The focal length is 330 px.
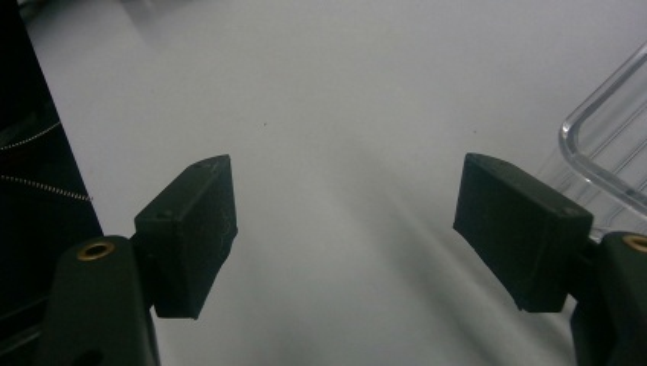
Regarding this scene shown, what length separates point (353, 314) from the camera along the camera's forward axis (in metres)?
0.141

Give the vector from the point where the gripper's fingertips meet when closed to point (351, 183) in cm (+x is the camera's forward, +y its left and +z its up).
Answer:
(5.2, -0.5, 0.6)

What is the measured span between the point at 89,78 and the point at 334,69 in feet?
0.645

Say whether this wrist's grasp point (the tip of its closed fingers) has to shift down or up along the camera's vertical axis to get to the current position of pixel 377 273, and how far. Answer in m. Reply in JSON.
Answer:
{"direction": "down", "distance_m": 0.033}

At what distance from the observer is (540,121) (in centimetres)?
15.3

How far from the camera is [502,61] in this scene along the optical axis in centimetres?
17.0

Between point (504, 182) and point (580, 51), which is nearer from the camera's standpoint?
point (504, 182)

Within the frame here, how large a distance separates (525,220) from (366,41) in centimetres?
15.5

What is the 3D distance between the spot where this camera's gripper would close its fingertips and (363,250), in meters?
0.046

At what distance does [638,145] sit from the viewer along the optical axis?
138 mm

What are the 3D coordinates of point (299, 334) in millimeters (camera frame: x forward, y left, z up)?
(143, 10, -66)

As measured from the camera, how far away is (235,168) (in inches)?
7.34

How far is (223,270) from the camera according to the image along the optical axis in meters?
0.164

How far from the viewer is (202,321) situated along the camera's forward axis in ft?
0.514

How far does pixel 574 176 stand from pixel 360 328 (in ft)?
0.363

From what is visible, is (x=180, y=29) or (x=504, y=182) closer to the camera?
(x=504, y=182)

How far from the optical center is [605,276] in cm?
6.3

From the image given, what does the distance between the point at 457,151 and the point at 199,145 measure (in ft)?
0.475

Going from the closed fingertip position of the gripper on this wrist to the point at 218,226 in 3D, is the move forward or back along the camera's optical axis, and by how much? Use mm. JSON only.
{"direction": "back", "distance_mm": 23}

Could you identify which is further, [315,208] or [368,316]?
[315,208]

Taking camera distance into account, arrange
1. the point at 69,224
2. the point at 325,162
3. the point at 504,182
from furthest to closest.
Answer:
the point at 69,224
the point at 325,162
the point at 504,182

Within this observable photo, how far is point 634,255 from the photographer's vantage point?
6.3cm

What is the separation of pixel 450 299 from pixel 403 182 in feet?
0.181

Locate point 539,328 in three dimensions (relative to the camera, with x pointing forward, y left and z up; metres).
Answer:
(0.122, -0.080, -0.054)

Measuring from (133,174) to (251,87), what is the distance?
0.091 metres

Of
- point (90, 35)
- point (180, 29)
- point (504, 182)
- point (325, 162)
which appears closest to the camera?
point (504, 182)

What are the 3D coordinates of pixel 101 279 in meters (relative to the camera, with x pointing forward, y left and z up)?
(0.062, 0.041, -0.018)
